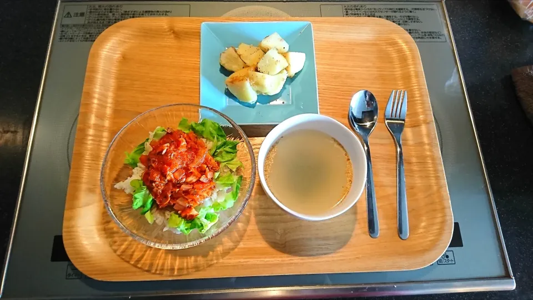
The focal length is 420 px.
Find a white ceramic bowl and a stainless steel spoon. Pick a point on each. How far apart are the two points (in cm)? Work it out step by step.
White ceramic bowl: pixel (337, 135), depth ≈ 46.9 cm
Stainless steel spoon: pixel (365, 128), depth ≈ 52.2 cm
Gap across the image ≈ 4.4 cm
Depth gap = 52.2 - 46.9 = 5.3 cm
Straight-line distance = √(gap across the image² + depth gap²) = √(4.4² + 5.3²) = 6.9 cm
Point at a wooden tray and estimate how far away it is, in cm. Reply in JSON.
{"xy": [262, 226], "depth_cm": 47.8}
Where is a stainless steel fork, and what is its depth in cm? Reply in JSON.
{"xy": [396, 131], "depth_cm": 52.1}
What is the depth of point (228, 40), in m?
0.560
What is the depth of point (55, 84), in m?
0.570
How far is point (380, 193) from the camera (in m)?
0.496
